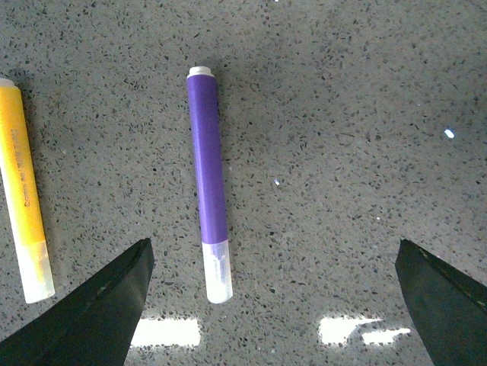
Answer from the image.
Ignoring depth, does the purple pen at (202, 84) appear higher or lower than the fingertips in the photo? Higher
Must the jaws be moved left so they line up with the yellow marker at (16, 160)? Yes
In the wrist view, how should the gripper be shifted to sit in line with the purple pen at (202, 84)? 3.1 cm left; 3.6 cm up
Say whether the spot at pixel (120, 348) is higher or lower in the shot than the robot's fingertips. Lower
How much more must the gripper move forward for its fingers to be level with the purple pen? 9.2 cm
